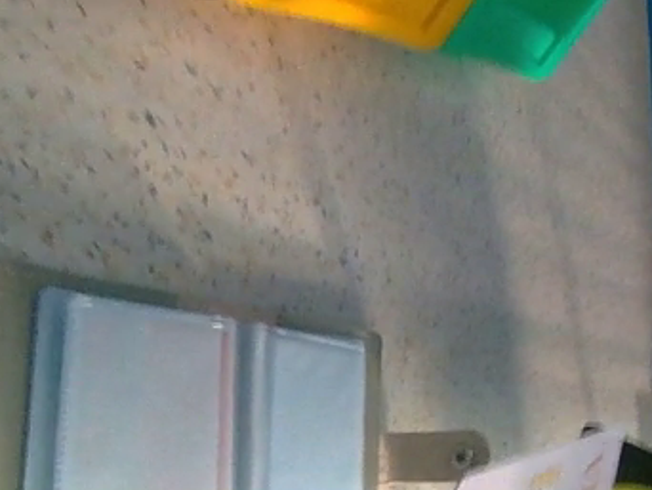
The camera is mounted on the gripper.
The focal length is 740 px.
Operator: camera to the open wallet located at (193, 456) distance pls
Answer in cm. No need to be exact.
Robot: Close to 22 cm.
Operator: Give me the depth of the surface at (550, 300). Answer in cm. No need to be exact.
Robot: 46 cm or so.
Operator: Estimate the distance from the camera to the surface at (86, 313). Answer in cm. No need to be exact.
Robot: Approximately 20 cm.
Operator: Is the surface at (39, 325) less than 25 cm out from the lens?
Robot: Yes.
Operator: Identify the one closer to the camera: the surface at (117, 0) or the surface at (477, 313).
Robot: The surface at (117, 0) is in front.
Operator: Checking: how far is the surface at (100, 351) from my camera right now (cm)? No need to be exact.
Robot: Looks like 20 cm.
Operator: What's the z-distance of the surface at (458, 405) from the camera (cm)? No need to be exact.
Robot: The camera is 35 cm from the surface at (458, 405).
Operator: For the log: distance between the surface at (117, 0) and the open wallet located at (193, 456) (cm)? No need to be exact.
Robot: Approximately 14 cm.
